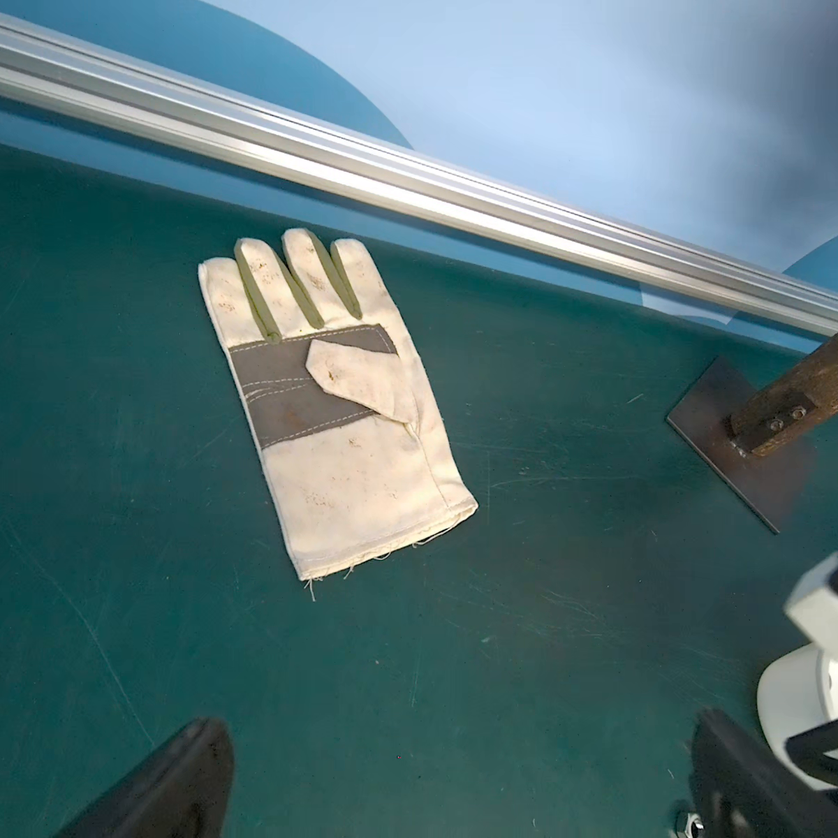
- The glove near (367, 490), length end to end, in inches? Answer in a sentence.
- The overall length of the glove near (367, 490) works out to 9 inches.
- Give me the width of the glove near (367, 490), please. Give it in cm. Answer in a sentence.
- The real width of the glove near (367, 490) is roughly 13 centimetres.
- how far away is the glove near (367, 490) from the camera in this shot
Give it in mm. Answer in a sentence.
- The glove near (367, 490) has a depth from the camera of 306 millimetres.
